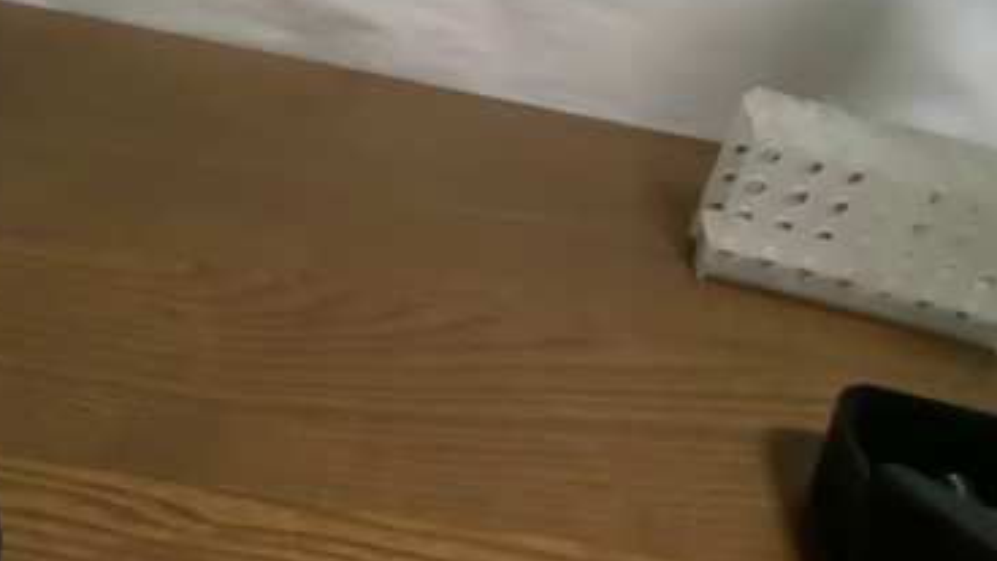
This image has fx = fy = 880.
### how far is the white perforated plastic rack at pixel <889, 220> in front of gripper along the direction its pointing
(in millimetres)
353 millimetres.

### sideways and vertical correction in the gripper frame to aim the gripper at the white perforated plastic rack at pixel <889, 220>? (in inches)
9.0 inches right / 5.7 inches down.

